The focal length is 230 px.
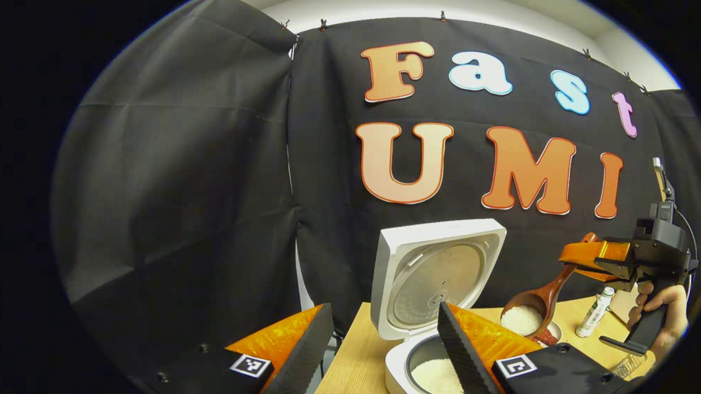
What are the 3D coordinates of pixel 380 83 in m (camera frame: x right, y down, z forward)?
(0.095, -0.491, 0.740)

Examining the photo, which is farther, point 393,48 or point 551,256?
point 393,48

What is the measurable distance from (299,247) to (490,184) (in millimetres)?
789

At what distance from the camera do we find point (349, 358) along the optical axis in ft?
1.43

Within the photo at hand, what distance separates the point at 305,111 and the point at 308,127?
8.7cm

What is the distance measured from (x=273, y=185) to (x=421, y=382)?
0.81m

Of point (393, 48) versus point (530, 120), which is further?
point (393, 48)

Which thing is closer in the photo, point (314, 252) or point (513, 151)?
point (513, 151)

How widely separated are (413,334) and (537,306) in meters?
0.23

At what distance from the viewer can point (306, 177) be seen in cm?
87.7

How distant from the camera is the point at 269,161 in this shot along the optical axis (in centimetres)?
77.4

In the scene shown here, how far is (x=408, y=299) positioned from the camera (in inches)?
11.99

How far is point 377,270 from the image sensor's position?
0.928 ft

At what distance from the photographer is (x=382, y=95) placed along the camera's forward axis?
2.437 ft

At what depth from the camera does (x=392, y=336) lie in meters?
0.31

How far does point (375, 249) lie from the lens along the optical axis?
0.83 m

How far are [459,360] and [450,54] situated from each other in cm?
96.6

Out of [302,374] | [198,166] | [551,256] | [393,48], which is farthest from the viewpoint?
[393,48]

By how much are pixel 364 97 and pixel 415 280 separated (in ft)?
2.44

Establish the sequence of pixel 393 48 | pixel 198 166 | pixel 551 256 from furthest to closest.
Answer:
pixel 393 48
pixel 551 256
pixel 198 166

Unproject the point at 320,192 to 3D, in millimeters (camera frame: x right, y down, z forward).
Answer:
(-119, -21, 876)

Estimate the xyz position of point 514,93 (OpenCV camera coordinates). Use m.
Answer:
(0.559, -0.449, 0.561)

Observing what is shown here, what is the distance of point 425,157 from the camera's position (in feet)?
2.33
